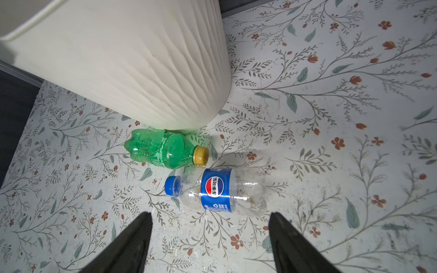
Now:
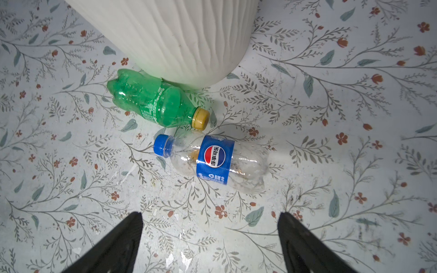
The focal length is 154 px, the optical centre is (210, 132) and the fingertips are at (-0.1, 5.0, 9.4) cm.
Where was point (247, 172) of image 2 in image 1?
[253, 196]
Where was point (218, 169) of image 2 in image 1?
[220, 198]
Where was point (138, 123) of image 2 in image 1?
[153, 170]
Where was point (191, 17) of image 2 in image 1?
[169, 86]
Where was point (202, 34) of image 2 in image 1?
[183, 93]
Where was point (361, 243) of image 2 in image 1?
[396, 254]
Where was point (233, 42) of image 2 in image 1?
[212, 88]
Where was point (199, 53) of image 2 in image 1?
[186, 105]
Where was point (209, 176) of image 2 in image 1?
[214, 207]
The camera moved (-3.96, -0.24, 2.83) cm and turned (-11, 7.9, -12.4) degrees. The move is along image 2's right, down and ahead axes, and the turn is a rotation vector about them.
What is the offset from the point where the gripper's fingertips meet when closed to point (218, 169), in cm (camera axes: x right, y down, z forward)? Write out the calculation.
In image 1: (220, 198)
Lens distortion: small
With the camera's turn undone = (220, 198) rotated by (11, -7.9, 12.4) degrees = (188, 164)
Disparity in x = 188 - 218 = -30 px
Pixels from centre = 188 - 210 = -22 px
Depth = (focal length * move right - pixels from centre * move ahead) / disparity = (154 * (-3.96) - (-22) * 2.83) / (-30) = (-609.84 - (-62.26)) / (-30) = -547.58 / (-30) = 18.3 cm
Right of the camera ~ 0.9 cm
Down from the camera ~ 4.1 cm
Offset = (right, down, depth) - fingertips = (0.9, 4.1, 18.3) - (-0.1, 5.0, 9.4) = (1.0, -0.9, 8.9) cm
Would the fingertips close on that exact spot? no
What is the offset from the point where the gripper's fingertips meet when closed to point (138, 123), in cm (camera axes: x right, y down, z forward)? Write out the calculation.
In image 1: (153, 170)
Lens distortion: small
With the camera's turn undone = (153, 170) rotated by (11, -7.9, 12.4) degrees = (125, 125)
Disparity in x = 125 - 138 = -13 px
Pixels from centre = 125 - 210 = -85 px
Depth = (focal length * move right - pixels from centre * move ahead) / disparity = (154 * (-3.96) - (-85) * 2.83) / (-13) = (-609.84 - (-240.55)) / (-13) = -369.29 / (-13) = 28.4 cm
Right of the camera = (x - centre x) * depth / focal length = (138 - 210) * 28.4 / 154 = -13.3 cm
Down from the camera = (y - centre y) * depth / focal length = (123 - 132) * 28.4 / 154 = -1.7 cm
Offset = (right, down, depth) - fingertips = (-13.3, -1.7, 28.4) - (-0.1, 5.0, 9.4) = (-13.2, -6.7, 19.0) cm
Would the fingertips close on that exact spot? no
